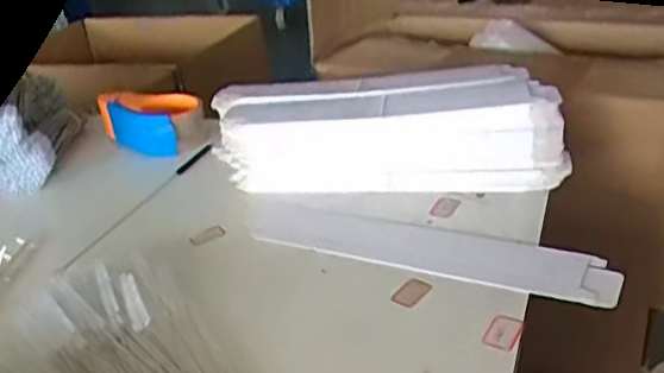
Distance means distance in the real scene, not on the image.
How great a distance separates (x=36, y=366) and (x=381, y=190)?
0.376 metres

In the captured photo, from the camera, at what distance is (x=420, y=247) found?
618 mm

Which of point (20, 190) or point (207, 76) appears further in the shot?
point (207, 76)

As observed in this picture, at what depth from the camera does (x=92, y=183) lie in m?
0.828

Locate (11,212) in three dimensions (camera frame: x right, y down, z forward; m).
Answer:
(-0.353, 0.028, 0.766)

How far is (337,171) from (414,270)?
0.567ft

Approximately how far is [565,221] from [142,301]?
1.526ft

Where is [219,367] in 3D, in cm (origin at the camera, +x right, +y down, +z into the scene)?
(-8.6, 13.9, 53.2)

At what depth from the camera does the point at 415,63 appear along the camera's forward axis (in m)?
1.121

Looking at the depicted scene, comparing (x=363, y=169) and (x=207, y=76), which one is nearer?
(x=363, y=169)

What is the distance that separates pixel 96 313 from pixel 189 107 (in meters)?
0.385

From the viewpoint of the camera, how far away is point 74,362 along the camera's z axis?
0.535 metres

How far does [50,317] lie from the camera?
56.4 cm

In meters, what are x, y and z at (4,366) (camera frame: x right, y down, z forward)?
(-0.251, 0.138, 0.533)

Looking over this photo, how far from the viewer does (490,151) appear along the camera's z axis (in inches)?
26.75

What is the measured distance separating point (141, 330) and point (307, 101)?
32.3 centimetres

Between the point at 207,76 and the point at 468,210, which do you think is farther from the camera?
the point at 207,76

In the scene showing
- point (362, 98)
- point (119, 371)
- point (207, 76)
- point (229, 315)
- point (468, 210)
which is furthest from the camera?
point (207, 76)

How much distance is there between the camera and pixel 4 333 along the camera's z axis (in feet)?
1.867

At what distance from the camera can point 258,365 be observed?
534 millimetres

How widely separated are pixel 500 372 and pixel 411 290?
0.361 feet

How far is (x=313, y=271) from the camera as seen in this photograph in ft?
2.046

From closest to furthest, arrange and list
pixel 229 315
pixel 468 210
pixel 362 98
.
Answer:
pixel 229 315
pixel 468 210
pixel 362 98
